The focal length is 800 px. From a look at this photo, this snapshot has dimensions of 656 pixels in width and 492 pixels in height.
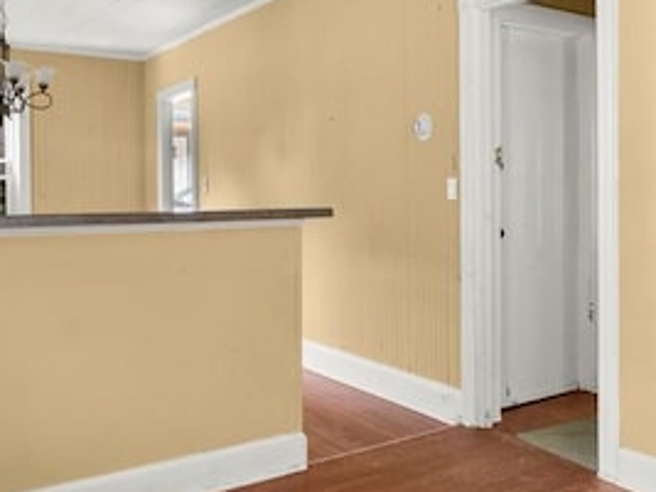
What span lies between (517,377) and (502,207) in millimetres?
925

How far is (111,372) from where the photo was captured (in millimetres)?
3086

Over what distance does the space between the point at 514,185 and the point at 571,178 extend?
18.0 inches

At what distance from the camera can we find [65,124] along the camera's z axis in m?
8.02

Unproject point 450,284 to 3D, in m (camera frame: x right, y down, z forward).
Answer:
(0.61, 0.18, 3.93)

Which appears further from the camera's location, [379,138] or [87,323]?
[379,138]

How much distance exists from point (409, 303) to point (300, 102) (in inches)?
66.4

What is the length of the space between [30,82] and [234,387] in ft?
17.3

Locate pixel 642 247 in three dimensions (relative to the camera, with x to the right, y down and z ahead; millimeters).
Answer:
(1173, 8, 2868)

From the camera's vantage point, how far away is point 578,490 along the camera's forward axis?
2994 millimetres

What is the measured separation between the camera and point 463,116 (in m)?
3.71

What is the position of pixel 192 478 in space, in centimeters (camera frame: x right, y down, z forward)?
(-48, 85, 322)

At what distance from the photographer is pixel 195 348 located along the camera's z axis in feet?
10.6

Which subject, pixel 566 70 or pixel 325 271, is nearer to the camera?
pixel 566 70

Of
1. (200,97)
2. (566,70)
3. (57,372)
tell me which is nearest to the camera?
(57,372)

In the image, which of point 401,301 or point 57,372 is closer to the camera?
point 57,372

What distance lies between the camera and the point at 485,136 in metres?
3.65

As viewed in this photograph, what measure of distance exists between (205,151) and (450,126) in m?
3.40

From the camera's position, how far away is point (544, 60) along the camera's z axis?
4.03 m

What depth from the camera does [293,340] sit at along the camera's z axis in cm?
343

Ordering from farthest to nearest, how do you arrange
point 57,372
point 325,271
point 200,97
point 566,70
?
point 200,97 > point 325,271 > point 566,70 > point 57,372

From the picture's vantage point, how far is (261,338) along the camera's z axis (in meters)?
3.36

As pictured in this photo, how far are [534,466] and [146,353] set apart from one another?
1585 mm
